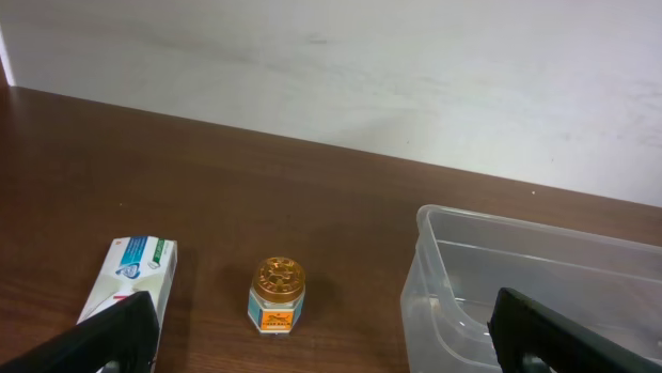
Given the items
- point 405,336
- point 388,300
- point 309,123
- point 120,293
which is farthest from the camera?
point 309,123

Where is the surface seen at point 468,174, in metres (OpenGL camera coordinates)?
(0.248, 0.021, -0.628)

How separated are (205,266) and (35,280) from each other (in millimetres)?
131

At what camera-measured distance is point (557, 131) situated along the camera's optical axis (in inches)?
23.63

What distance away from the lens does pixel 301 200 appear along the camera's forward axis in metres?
0.454

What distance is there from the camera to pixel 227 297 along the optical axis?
0.298m

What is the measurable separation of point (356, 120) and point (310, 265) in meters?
0.326

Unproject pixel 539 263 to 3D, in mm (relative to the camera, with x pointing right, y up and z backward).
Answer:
(190, -70, -315)

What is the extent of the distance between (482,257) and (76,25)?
671mm

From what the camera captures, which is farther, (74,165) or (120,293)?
(74,165)

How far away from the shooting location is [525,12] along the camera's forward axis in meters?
0.514

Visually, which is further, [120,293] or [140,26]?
[140,26]

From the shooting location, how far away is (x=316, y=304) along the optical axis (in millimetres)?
310

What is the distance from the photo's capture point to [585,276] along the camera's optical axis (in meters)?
0.317

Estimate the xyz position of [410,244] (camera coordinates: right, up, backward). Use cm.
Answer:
(9.5, -6.9, -41.6)

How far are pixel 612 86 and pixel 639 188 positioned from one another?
0.737 feet

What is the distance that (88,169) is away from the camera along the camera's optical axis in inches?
16.68

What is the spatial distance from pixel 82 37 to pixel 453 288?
0.658 m

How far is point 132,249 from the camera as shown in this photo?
284 mm

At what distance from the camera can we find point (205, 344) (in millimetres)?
257

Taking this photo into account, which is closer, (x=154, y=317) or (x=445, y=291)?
(x=154, y=317)

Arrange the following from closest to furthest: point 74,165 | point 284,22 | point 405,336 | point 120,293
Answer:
1. point 120,293
2. point 405,336
3. point 74,165
4. point 284,22

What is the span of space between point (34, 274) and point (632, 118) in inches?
32.90
